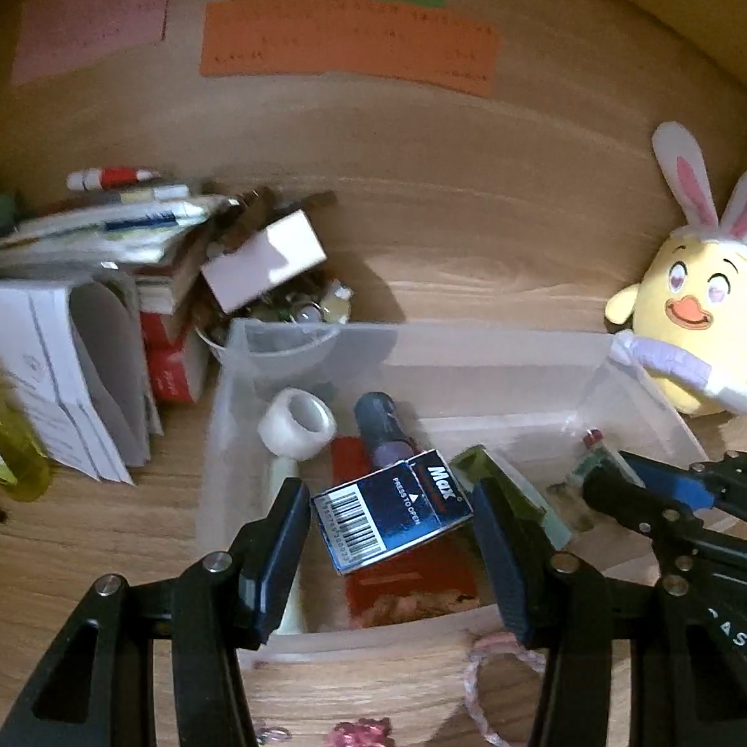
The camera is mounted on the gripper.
### Suppose a robot drags the yellow bunny-eared plush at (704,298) a little to the left. Relative to the image, is that away from the centre or toward the centre?
Toward the centre

### From the viewpoint of someone looking out from the camera, is the yellow bunny-eared plush on their left or right?
Right

